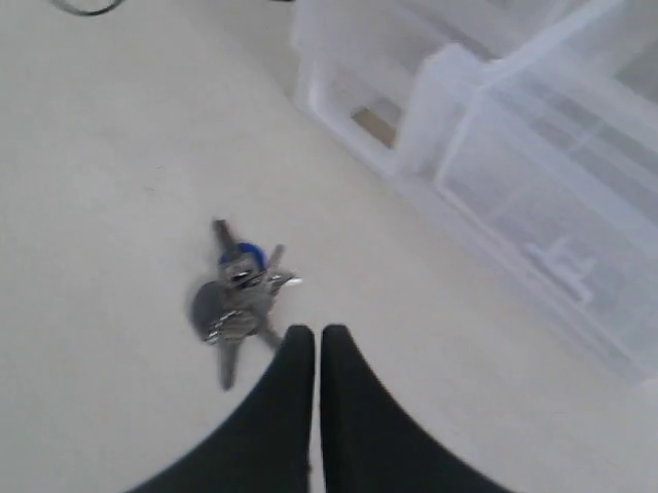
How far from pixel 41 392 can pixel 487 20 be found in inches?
12.76

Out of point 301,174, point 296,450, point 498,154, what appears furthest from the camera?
point 301,174

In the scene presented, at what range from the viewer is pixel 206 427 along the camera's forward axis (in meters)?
0.290

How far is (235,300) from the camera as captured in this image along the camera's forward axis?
33.9cm

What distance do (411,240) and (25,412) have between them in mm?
274

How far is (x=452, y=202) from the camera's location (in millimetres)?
407

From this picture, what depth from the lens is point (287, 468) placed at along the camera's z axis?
6.3 centimetres

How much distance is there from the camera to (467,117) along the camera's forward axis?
1.064 feet

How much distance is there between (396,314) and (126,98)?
0.967 feet

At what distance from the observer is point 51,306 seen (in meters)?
0.319

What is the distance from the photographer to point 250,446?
0.227ft

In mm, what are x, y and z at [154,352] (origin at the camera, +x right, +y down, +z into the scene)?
(-105, 78, 311)

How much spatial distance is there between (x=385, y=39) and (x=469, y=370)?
227 millimetres

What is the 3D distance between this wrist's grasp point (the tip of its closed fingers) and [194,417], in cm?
20.4

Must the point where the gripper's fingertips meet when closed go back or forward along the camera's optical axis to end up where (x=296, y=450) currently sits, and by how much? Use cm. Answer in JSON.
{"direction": "back", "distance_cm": 5.1}

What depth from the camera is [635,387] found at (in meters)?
0.348

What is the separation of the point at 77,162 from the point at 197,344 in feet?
0.590

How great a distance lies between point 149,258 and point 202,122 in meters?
0.143

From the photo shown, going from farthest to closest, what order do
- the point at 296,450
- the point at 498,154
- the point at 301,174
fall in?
the point at 301,174 > the point at 498,154 > the point at 296,450

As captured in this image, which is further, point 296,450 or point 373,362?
point 373,362

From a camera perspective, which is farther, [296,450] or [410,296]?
[410,296]

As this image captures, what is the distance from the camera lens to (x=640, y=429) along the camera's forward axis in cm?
32.9

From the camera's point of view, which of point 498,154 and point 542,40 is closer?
point 542,40

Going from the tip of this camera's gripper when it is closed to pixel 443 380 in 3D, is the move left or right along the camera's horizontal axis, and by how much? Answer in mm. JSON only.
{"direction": "right", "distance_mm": 76}

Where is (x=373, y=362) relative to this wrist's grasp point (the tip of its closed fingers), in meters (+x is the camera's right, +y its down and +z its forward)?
(0.031, 0.057, 0.210)

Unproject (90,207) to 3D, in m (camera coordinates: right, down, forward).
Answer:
(-0.170, -0.013, 0.368)

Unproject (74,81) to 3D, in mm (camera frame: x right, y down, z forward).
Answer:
(-220, -125, 444)
